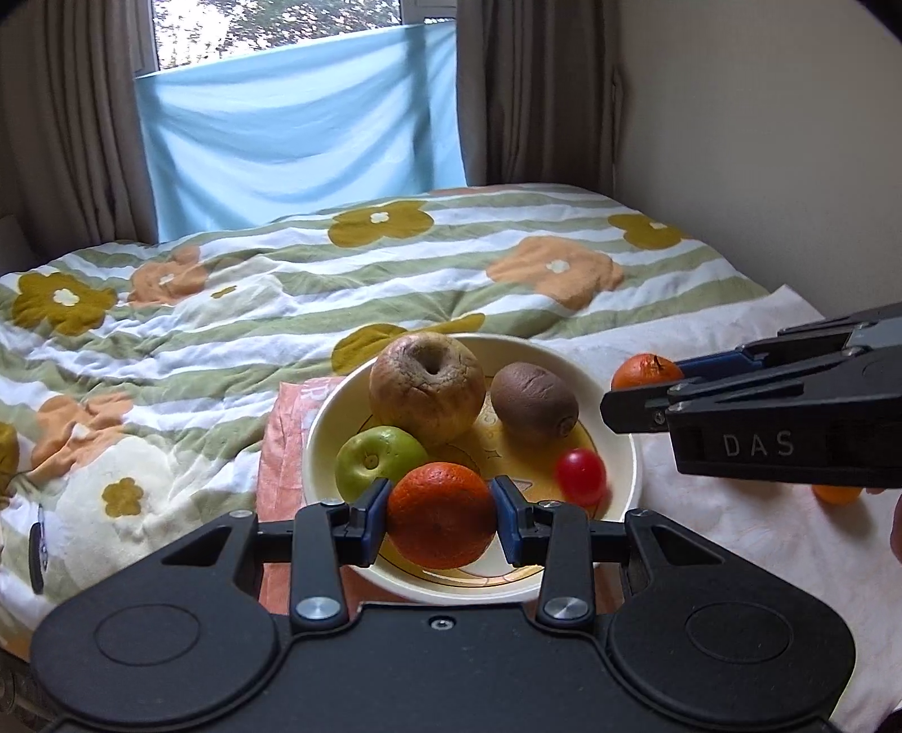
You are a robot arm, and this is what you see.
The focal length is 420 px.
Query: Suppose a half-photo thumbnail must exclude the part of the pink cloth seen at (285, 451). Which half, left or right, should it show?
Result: right
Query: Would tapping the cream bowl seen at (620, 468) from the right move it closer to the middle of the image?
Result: yes
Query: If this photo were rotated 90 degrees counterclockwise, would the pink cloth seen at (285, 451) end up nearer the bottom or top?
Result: bottom
